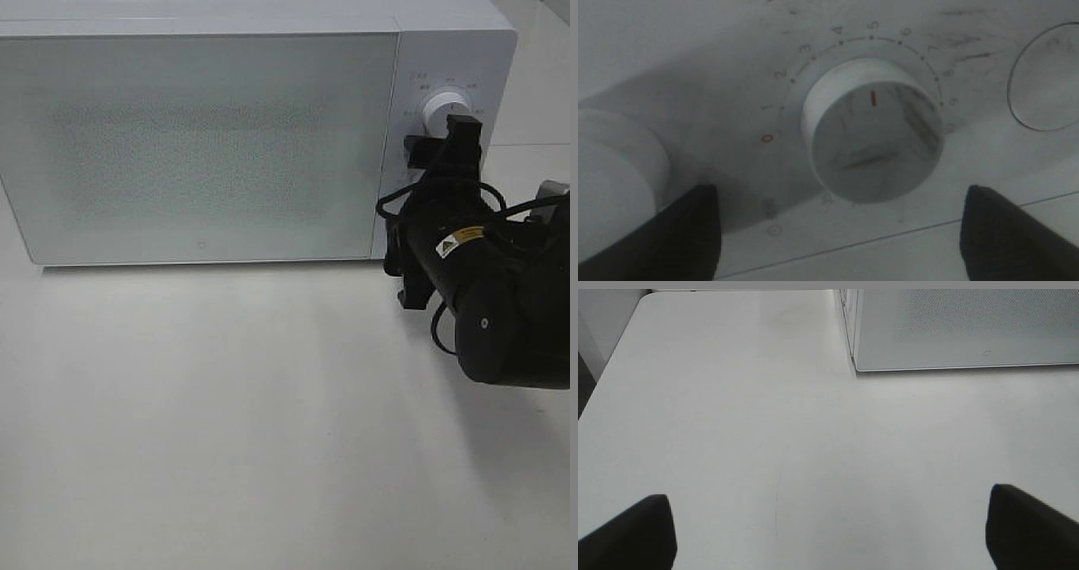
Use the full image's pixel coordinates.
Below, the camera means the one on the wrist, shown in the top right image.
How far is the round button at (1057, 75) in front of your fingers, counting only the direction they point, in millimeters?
23 millimeters
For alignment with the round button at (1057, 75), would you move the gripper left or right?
right
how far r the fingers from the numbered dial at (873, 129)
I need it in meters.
0.031 meters
